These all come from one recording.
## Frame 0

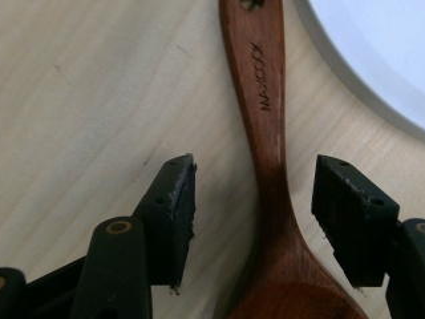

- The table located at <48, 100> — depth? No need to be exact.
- approx. 124 mm
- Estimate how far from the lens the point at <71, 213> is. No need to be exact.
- approx. 129 mm
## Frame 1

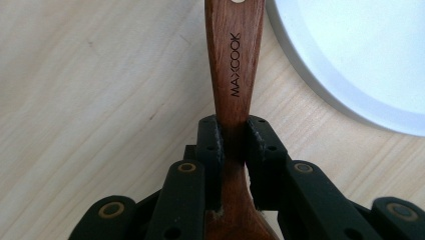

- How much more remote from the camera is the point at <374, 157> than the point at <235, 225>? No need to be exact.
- approx. 41 mm
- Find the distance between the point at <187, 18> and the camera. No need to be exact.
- approx. 121 mm
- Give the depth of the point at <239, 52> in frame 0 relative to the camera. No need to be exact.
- approx. 113 mm
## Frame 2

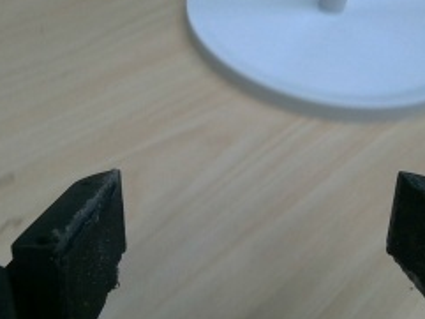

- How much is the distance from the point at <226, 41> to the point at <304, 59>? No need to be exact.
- approx. 50 mm
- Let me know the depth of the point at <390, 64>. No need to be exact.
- approx. 237 mm
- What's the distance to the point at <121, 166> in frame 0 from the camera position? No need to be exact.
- approx. 126 mm
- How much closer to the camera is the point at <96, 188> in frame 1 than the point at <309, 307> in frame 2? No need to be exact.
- 23 mm
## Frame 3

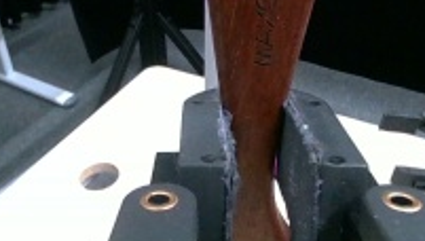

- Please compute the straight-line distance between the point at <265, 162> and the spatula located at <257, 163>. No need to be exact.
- approx. 2 mm
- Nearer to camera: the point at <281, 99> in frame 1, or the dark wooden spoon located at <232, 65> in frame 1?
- the dark wooden spoon located at <232, 65> in frame 1
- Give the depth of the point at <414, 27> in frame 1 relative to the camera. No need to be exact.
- approx. 116 mm
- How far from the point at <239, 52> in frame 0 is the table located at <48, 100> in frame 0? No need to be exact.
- approx. 82 mm
